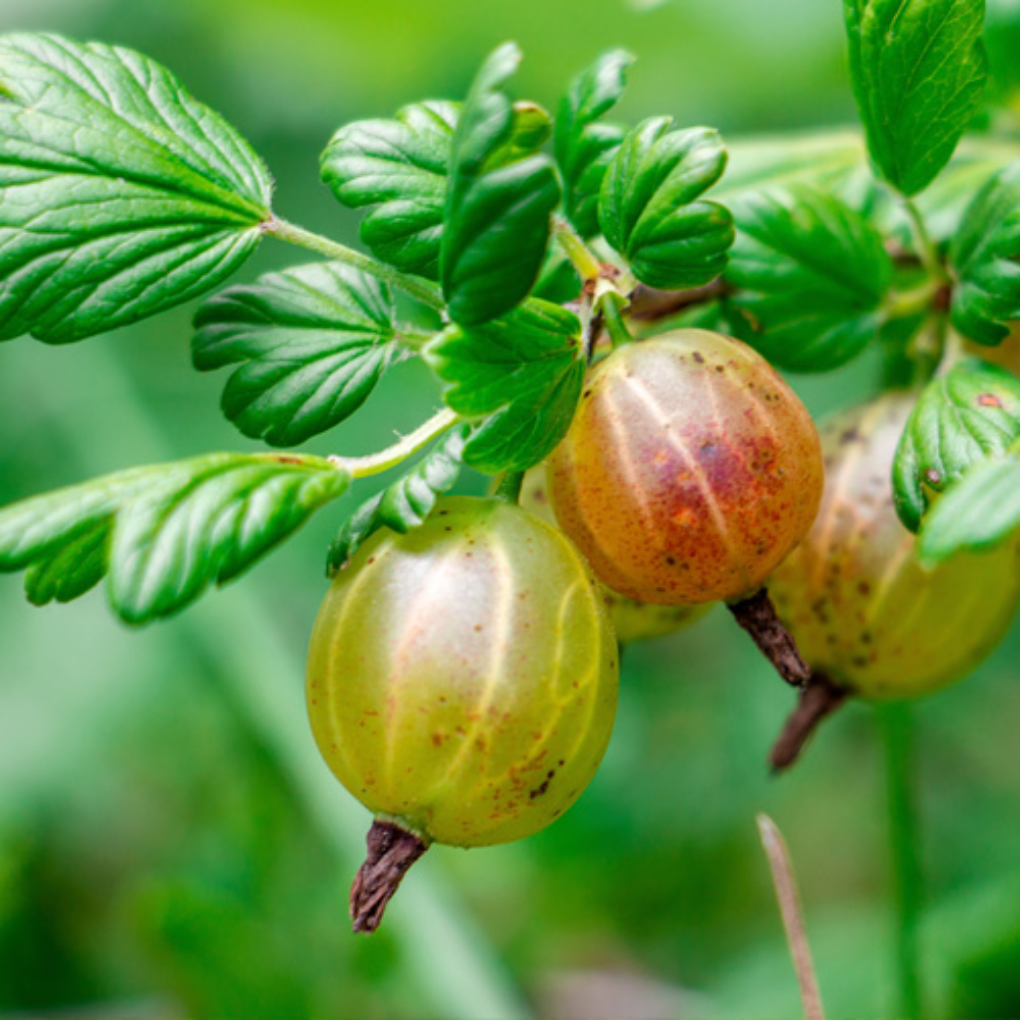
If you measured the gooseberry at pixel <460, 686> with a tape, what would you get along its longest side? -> 2.5 cm
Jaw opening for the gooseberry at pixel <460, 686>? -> 1.8 cm
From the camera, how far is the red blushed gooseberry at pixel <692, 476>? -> 10.3 cm
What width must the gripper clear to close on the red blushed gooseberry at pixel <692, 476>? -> 1.6 cm
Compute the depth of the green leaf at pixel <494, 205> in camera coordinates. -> 9.5 cm
